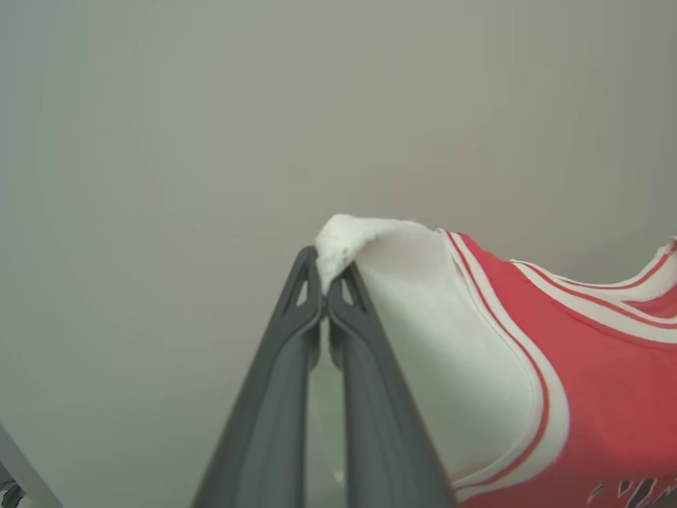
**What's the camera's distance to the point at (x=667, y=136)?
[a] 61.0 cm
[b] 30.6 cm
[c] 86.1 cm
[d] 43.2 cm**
d

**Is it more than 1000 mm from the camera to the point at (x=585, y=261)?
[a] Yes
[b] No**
b

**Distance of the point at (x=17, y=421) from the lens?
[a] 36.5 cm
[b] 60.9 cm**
a

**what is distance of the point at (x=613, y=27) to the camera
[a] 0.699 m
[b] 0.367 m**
b

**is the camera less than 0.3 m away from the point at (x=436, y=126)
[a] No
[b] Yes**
a

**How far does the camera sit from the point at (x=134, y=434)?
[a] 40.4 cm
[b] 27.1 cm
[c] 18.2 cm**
a

